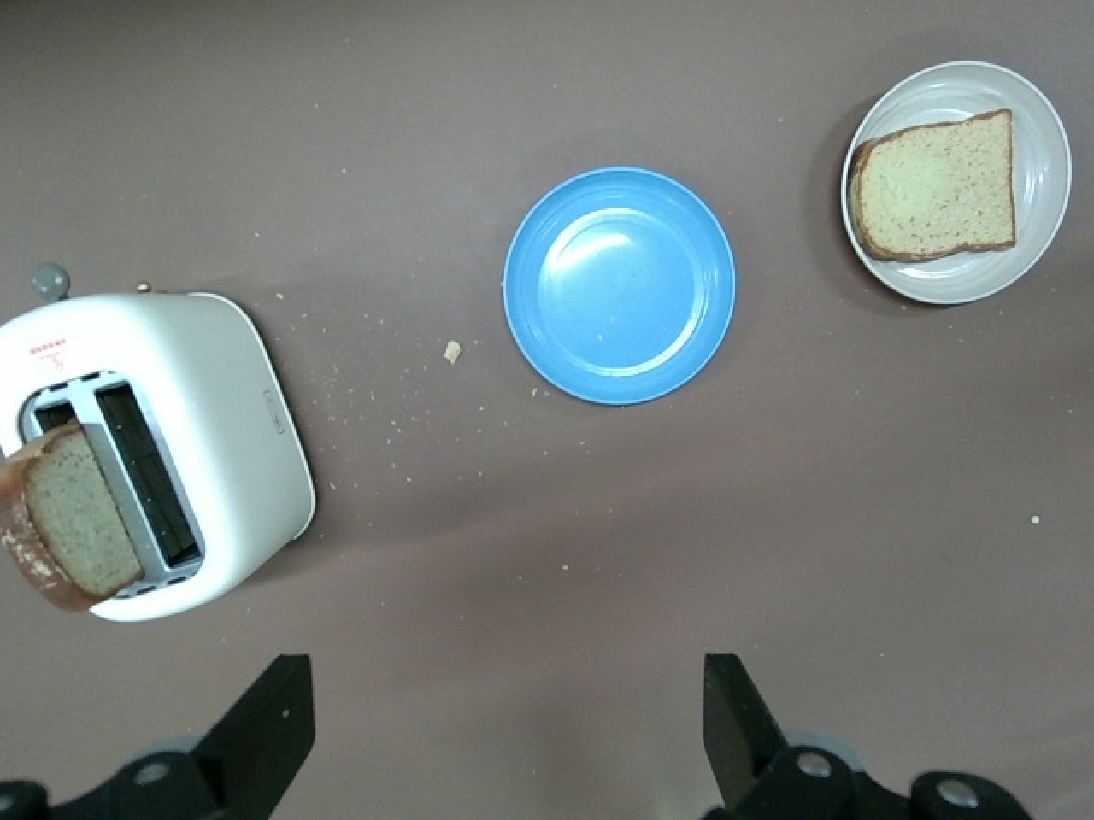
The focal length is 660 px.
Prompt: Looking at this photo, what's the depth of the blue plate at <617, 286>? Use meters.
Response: The camera is 0.580 m from the blue plate at <617, 286>.

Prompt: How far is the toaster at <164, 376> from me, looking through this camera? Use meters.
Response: Approximately 0.430 m.

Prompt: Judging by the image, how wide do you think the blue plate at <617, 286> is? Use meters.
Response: Looks like 0.198 m.

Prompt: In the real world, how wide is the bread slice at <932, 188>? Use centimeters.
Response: Roughly 14.1 cm.

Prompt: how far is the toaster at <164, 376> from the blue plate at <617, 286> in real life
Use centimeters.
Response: roughly 35.6 cm

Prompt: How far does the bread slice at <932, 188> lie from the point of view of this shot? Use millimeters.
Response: Somewhere near 563 mm.

